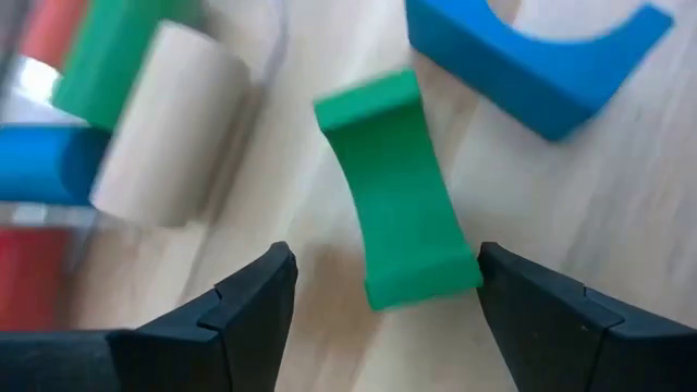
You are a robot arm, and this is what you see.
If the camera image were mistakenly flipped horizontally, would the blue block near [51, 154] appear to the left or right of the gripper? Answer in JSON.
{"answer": "right"}

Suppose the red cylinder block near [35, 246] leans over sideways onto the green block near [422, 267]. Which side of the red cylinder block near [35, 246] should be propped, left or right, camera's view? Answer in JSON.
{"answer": "right"}

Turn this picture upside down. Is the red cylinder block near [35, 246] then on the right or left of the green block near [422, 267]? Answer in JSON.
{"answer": "right"}

